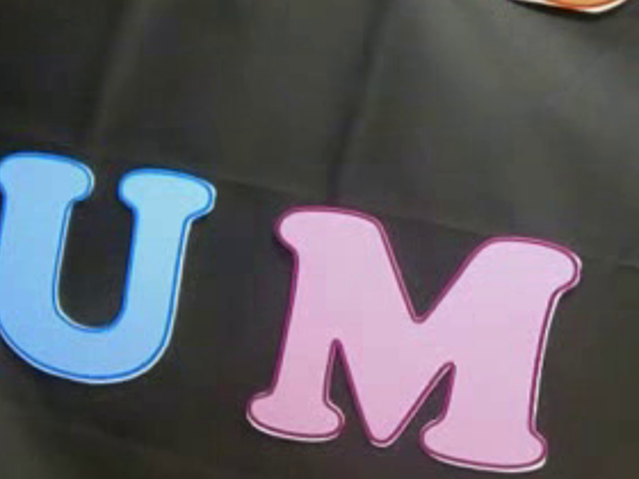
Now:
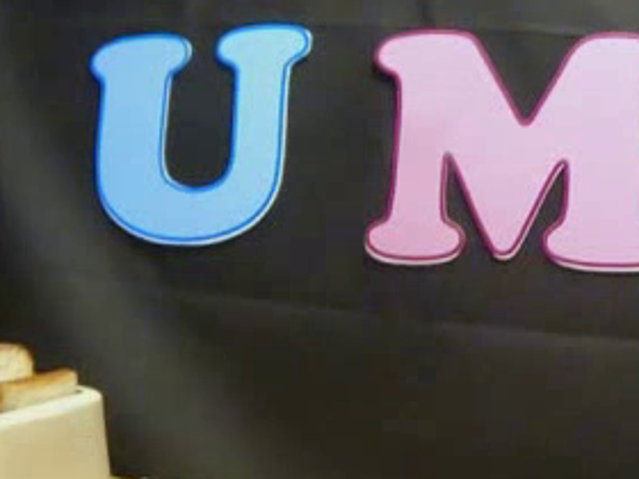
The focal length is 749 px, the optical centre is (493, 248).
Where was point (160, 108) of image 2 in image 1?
[58, 238]
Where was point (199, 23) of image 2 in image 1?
[105, 154]
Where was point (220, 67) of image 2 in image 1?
[121, 206]
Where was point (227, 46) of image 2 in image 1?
[129, 186]
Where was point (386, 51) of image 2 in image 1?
[288, 223]
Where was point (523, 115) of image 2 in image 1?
[417, 312]
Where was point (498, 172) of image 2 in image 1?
[385, 364]
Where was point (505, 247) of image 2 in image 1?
[383, 436]
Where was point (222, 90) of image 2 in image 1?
[121, 231]
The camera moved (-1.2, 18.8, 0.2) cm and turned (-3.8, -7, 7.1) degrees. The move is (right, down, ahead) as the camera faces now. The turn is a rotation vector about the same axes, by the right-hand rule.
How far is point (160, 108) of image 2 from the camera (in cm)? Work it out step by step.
In image 1: (58, 238)
Lens distortion: too large to triangulate
Depth by eye ~ 85.7 cm
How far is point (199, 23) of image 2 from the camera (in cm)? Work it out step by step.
In image 1: (105, 154)
Lens distortion: too large to triangulate
Depth by eye ~ 85.5 cm
